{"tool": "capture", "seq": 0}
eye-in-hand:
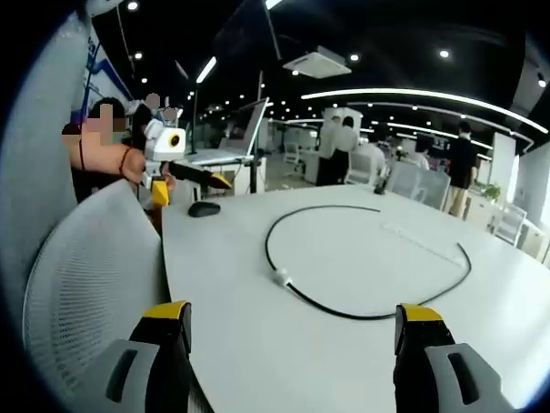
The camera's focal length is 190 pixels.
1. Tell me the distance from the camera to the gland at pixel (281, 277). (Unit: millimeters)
297 mm.
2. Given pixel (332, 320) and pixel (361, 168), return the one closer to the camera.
Pixel (332, 320).
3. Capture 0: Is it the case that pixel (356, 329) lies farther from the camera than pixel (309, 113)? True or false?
False.
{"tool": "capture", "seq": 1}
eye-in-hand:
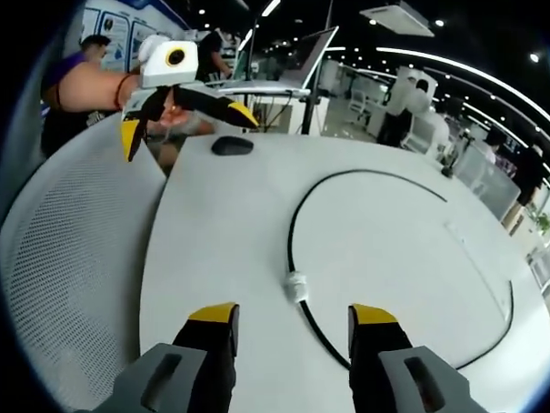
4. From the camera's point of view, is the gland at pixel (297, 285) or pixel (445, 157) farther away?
Pixel (445, 157).
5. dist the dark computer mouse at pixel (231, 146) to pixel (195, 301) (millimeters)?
333 mm.
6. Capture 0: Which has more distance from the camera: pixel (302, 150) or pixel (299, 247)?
Pixel (302, 150).
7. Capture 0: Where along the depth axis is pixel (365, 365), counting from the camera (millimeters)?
145 mm.
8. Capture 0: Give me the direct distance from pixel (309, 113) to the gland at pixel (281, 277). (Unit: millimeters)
5673 mm.
